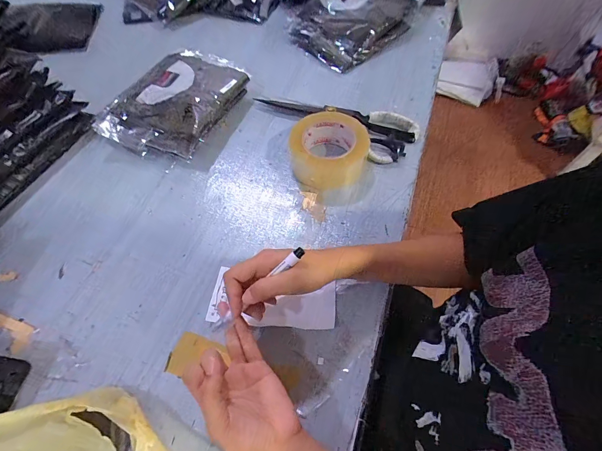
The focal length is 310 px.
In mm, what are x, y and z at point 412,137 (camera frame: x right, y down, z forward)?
(186, -147, 521)

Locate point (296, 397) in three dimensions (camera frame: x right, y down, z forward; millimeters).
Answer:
(-5, 188, 340)

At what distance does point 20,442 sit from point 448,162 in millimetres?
1496

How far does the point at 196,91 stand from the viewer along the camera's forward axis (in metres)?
0.517

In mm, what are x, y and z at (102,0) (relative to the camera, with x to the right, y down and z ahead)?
(-550, -625, 864)

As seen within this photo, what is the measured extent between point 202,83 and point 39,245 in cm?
35.7

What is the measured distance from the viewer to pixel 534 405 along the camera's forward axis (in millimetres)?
210

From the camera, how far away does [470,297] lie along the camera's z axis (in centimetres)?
32.6

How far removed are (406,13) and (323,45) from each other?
18.1cm

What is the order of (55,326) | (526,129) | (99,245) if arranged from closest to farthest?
(55,326) → (99,245) → (526,129)

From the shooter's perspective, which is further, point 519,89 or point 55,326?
point 519,89

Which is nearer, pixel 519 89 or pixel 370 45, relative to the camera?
pixel 370 45

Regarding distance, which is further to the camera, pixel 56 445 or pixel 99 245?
pixel 99 245

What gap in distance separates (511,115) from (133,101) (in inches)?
61.94

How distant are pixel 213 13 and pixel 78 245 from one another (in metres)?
0.632

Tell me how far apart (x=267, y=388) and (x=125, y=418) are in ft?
0.483

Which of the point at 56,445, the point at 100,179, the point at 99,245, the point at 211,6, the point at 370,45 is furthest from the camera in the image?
the point at 211,6

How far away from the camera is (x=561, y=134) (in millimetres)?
1312

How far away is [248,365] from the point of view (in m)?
0.310

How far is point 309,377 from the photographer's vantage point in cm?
35.1

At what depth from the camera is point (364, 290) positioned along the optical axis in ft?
1.308

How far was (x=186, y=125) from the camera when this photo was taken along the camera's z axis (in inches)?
19.51

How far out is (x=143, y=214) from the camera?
1.554ft
